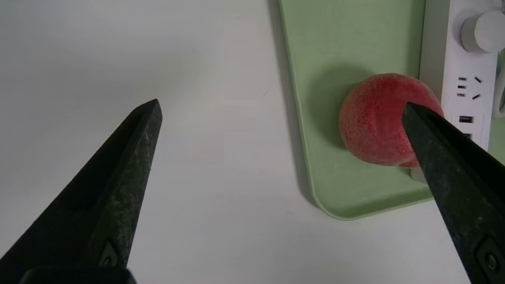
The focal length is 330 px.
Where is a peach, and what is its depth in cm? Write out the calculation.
Location: (377, 120)
Edge pixels: (378, 165), (400, 74)
Apparent size = sqrt((400 - 378)^2 + (165 - 74)^2) = 94 px
Physical size ≈ 6.5 cm
Distance = focal length * physical size / apparent size = 330 * 6.5 / 94 = 22.8 cm
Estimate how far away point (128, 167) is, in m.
0.09
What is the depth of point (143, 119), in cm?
10.9
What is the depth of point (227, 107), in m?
0.26
